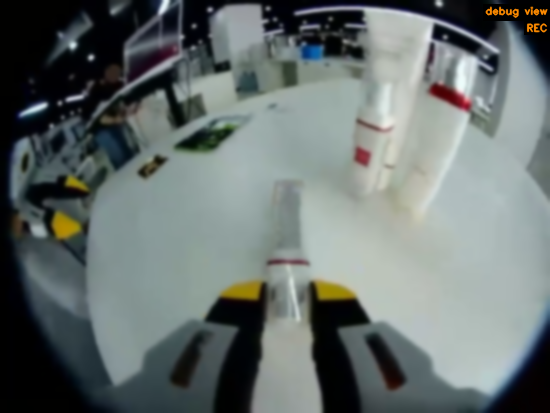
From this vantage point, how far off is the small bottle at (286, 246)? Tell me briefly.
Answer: Around 122 mm.
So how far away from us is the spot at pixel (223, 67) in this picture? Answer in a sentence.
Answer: I'd say 3426 mm.
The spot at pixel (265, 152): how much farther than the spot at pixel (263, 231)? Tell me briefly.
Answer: Estimated 87 mm.
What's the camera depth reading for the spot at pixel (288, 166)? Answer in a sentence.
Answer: It's roughly 223 mm from the lens.
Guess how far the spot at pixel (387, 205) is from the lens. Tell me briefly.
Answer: Looks like 167 mm.
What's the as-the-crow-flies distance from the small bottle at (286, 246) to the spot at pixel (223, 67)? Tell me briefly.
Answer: Close to 5019 mm.
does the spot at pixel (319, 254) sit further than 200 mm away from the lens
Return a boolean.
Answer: False
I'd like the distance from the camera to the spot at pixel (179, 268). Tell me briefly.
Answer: Close to 139 mm.
